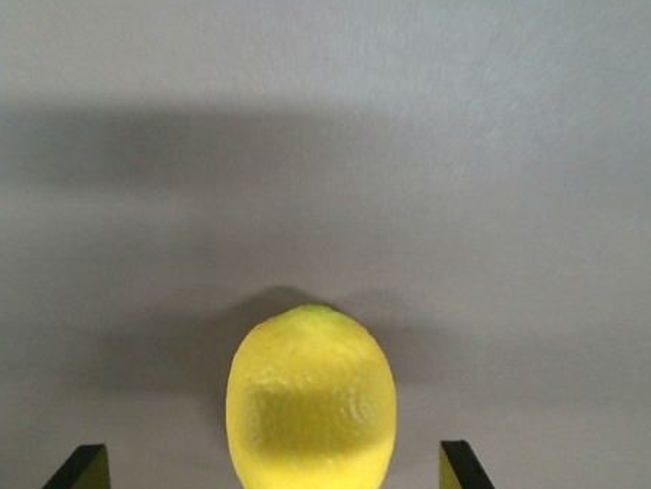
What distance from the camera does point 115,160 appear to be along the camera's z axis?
186 mm

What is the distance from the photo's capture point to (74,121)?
0.183 meters

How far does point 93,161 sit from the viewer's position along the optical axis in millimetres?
186

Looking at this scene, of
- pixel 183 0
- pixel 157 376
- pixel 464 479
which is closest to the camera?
pixel 464 479

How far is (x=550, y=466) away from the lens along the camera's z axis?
213 millimetres

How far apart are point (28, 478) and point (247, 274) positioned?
11.7cm

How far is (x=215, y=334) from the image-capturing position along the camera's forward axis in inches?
7.88

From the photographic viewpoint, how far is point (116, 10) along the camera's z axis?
0.177 meters

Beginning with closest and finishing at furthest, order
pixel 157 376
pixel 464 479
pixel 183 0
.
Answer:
pixel 464 479
pixel 183 0
pixel 157 376

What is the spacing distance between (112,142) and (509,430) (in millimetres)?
175

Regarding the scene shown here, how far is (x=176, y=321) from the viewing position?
19.8 centimetres

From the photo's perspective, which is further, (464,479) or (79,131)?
(79,131)

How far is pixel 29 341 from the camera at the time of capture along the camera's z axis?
19.8cm

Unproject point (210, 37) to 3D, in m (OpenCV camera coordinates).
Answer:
(-0.037, -0.067, 0.179)

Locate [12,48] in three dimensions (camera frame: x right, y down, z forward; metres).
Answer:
(-0.102, -0.063, 0.178)

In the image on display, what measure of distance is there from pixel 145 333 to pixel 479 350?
12.0 centimetres

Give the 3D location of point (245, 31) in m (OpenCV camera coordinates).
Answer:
(-0.026, -0.068, 0.179)

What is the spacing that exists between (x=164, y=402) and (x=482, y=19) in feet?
0.563

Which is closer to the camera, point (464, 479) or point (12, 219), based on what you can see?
point (464, 479)

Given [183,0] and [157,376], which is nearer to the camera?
[183,0]

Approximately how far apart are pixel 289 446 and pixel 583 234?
0.122 m

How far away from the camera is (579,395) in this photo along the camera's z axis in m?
0.208

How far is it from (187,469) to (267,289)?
77 millimetres
